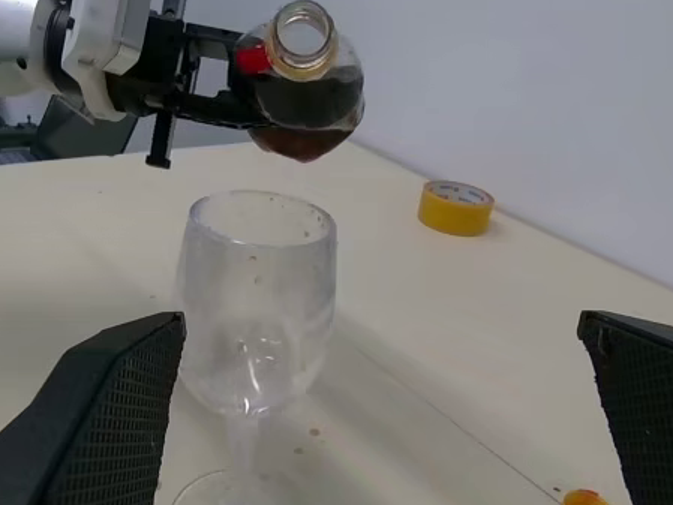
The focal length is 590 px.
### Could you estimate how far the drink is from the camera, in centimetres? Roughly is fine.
29

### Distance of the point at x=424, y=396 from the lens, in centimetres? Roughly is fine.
42

